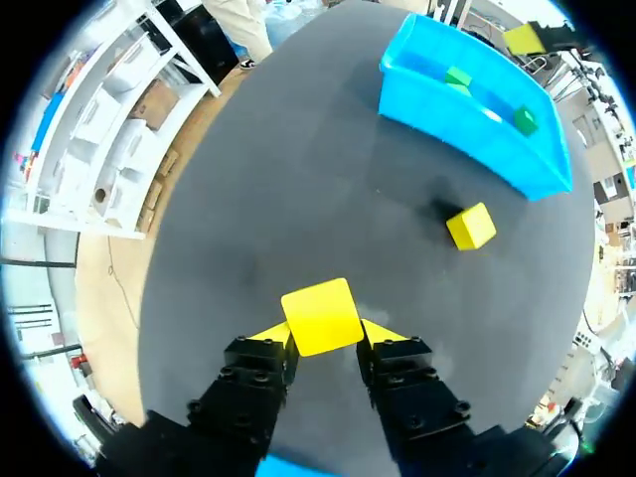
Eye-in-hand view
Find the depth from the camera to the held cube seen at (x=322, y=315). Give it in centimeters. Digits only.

10.1

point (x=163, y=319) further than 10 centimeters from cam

Yes.

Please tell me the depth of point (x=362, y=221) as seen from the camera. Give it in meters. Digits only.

0.182

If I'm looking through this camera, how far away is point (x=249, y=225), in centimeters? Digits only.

19.0

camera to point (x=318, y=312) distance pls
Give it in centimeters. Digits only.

10.1

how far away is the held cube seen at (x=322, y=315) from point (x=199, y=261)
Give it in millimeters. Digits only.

163

